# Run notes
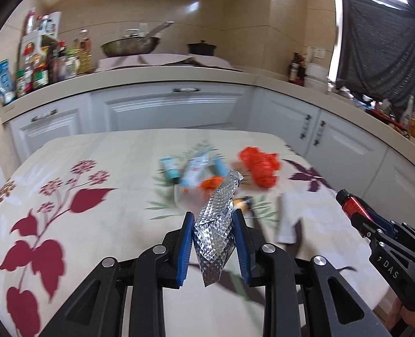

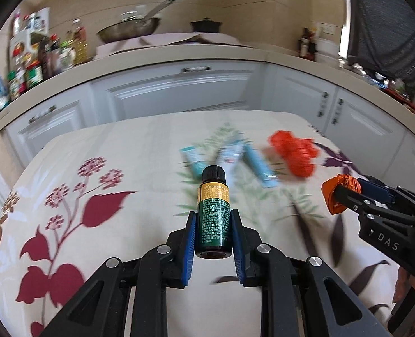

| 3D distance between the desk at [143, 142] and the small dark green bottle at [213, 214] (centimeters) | 25.0 |
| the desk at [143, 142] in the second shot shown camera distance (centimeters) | 30.9 |
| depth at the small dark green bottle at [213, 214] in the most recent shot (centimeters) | 10.6 |
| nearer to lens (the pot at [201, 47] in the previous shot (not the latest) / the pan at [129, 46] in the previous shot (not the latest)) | pan |
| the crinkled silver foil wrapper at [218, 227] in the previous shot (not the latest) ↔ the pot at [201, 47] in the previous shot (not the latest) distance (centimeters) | 104.3 |
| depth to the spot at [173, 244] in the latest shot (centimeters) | 8.6 |
